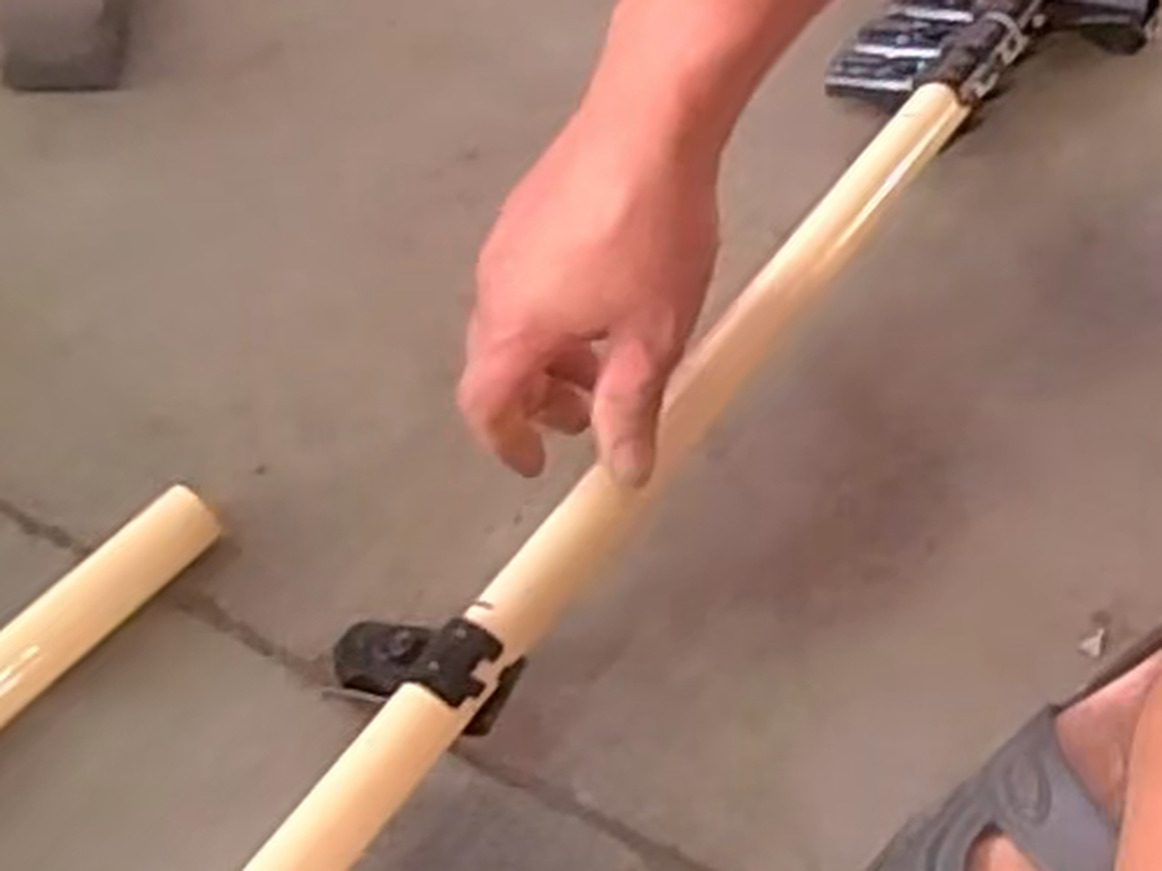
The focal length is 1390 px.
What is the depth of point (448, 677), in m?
0.524
